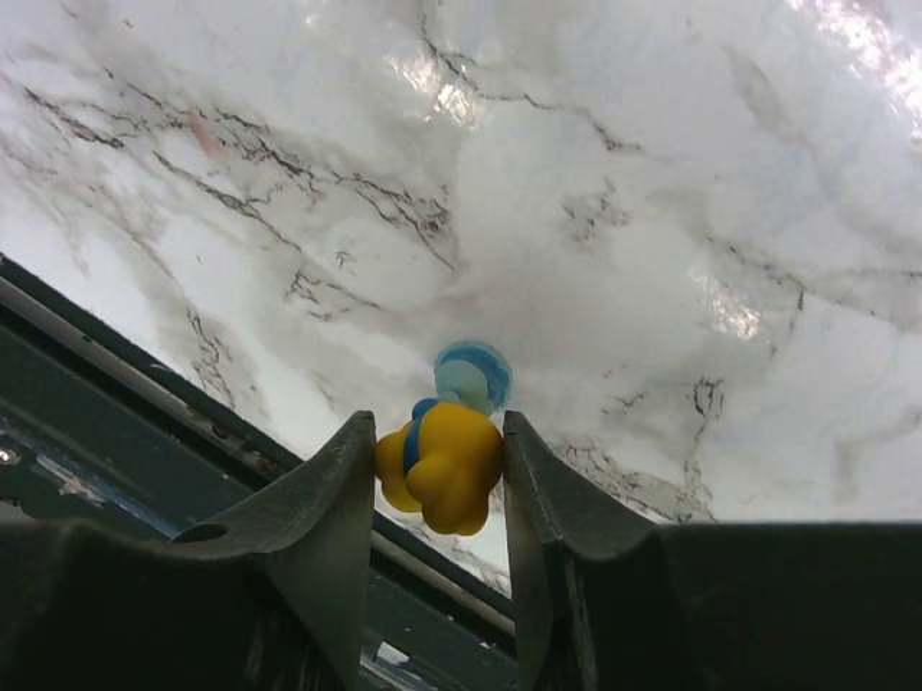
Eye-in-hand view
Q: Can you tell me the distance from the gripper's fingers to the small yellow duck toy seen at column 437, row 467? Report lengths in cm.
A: 2 centimeters
